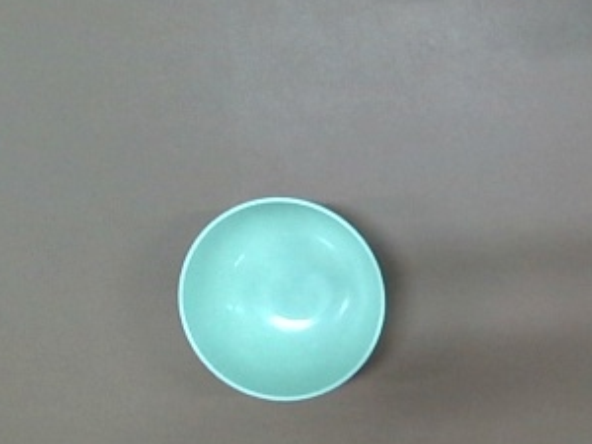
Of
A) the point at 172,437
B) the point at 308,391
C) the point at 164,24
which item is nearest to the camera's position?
the point at 308,391

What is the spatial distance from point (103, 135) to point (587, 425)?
0.40 metres

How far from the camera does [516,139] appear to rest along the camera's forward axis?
1.680 feet

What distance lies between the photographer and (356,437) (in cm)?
56.2

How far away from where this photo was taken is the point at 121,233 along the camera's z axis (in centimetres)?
57.5

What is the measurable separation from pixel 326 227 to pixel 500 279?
12.8cm

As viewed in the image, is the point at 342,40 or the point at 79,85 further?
the point at 79,85

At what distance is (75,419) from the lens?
600 mm

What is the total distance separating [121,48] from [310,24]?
133 millimetres

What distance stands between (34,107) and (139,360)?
194mm

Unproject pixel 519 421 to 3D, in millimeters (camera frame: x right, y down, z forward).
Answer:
(162, 145, 536)

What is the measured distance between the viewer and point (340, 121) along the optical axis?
535mm

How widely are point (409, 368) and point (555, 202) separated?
15.9 cm

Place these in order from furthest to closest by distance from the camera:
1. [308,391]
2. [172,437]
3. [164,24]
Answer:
[172,437] > [164,24] > [308,391]

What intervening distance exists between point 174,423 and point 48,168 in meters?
0.21

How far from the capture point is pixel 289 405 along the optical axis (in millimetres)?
570

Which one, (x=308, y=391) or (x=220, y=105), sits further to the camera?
(x=220, y=105)

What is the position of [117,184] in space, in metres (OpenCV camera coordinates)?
(-0.124, -0.027, 0.571)

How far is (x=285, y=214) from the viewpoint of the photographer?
529mm

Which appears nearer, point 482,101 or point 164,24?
point 482,101

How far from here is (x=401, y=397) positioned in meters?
0.55

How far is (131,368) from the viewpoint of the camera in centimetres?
58.8

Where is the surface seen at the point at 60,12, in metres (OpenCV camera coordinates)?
(-0.160, -0.144, 0.561)
